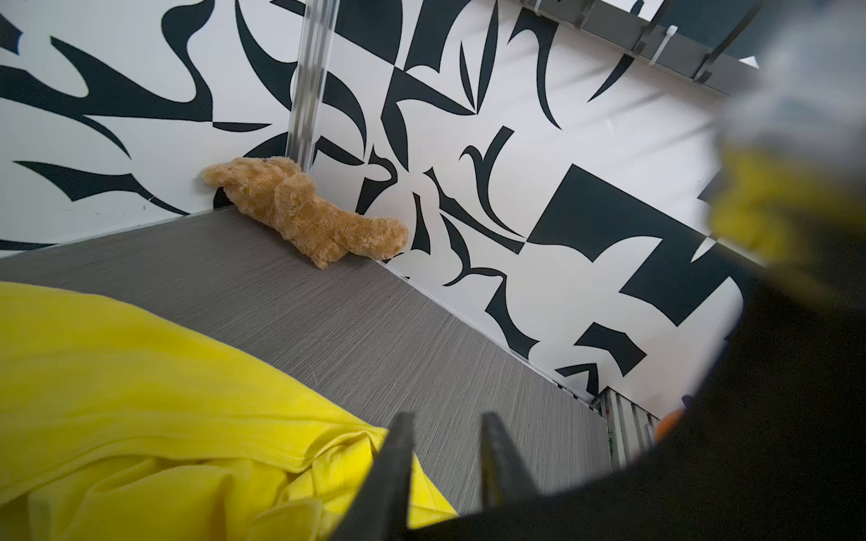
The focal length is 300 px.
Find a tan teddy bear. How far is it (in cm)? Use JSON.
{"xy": [269, 188], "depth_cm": 47.2}
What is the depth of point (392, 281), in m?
0.560
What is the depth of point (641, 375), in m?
0.524
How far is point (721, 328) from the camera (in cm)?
46.2
